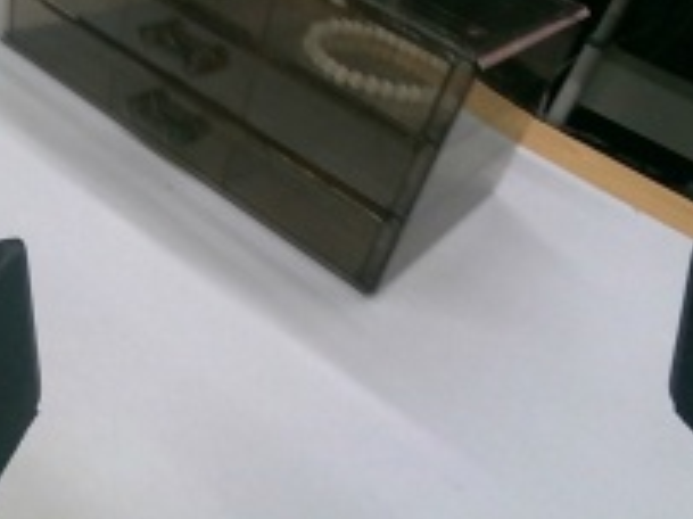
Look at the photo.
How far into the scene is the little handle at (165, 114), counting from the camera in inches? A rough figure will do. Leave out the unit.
12
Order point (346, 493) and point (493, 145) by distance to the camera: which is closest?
point (346, 493)
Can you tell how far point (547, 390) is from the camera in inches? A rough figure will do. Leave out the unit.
11
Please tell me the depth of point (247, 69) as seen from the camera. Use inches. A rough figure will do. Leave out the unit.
11
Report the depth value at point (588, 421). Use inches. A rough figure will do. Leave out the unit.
11
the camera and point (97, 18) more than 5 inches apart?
yes
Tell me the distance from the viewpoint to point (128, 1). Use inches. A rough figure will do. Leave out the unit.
12
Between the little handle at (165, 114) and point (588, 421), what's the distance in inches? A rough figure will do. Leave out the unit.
8
